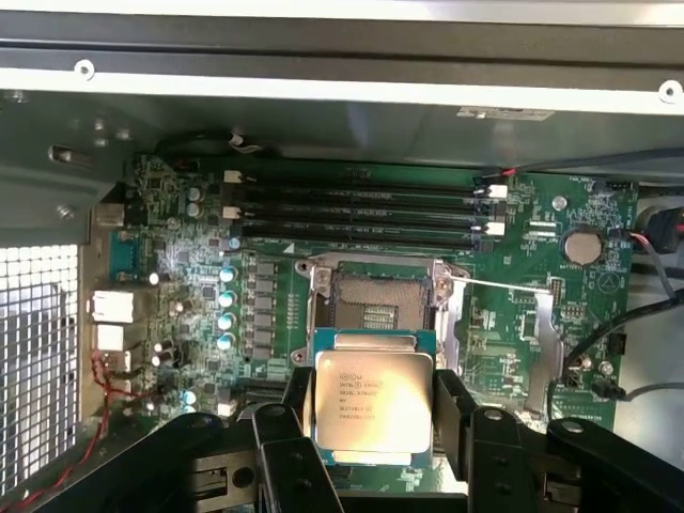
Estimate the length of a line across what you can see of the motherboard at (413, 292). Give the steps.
Physical size ≈ 30.3 cm
Opposite edges: (111, 288), (626, 296)
Size in pixels = √((626 - 111)² + (296 - 288)²) = 515 px
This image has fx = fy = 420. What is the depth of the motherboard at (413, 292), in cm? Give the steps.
Depth = focal length · physical size / size in pixels = 420 · 30.3 / 515 = 24.7 cm
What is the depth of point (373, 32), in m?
0.10
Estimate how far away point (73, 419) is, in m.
0.23
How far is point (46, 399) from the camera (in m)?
0.21
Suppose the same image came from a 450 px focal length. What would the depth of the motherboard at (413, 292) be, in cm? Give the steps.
Depth = focal length · physical size / size in pixels = 450 · 30.3 / 515 = 26.5 cm
